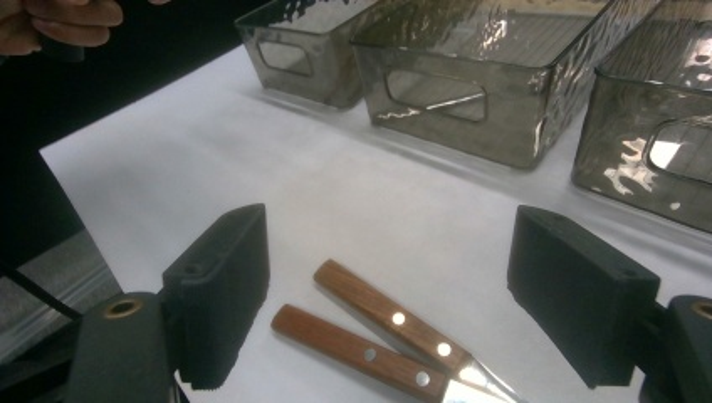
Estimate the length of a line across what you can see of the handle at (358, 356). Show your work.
Actual size: about 1.3 cm
Opposite edges: (354, 366), (366, 340)
Apparent size = sqrt((366 - 354)^2 + (366 - 340)^2) = 29 px
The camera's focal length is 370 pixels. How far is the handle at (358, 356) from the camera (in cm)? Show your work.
Distance = focal length * actual size / apparent size = 370 * 1.3 / 29 = 16.6 cm
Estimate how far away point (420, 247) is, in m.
0.226
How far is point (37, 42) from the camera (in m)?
0.258
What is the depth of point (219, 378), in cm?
7.0
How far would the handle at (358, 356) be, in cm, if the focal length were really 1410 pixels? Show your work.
Distance = focal length * actual size / apparent size = 1410 * 1.3 / 29 = 63.2 cm
